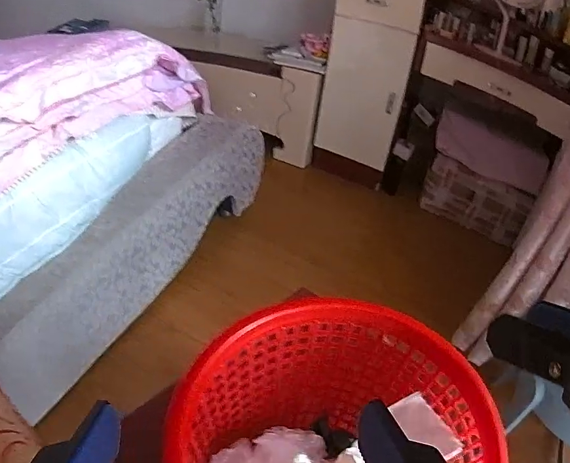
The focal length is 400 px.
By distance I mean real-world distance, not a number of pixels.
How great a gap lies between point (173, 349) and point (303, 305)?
2.195 feet

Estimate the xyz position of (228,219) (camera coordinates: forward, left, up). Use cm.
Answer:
(122.5, 16.9, 3.7)

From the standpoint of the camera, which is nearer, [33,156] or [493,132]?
[33,156]

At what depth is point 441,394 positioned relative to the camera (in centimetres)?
25.6

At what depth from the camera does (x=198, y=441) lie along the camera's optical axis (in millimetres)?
210

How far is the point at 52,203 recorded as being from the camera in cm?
64.8

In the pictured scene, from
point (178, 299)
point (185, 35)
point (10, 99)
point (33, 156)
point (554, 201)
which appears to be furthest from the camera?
point (185, 35)

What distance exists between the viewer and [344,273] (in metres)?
1.12

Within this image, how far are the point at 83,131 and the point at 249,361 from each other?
637mm

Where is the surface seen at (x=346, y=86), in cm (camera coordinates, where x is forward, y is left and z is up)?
(132.8, -21.7, 50.4)

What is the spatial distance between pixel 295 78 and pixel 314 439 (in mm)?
1323

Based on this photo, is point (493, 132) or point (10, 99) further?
point (493, 132)

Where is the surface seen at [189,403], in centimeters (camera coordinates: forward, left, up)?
(20.0, 5.1, -9.3)

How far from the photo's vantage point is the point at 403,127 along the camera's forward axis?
4.658 ft

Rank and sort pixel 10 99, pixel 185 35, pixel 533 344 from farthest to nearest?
pixel 185 35, pixel 10 99, pixel 533 344

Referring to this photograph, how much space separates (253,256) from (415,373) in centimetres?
86.5

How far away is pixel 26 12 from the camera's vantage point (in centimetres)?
224.7

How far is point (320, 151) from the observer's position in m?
1.53

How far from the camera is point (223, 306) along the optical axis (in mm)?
961

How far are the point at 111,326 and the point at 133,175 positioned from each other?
1.105 ft

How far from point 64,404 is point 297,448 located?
689 mm

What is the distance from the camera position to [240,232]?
1186 mm

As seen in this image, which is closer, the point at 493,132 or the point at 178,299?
the point at 178,299
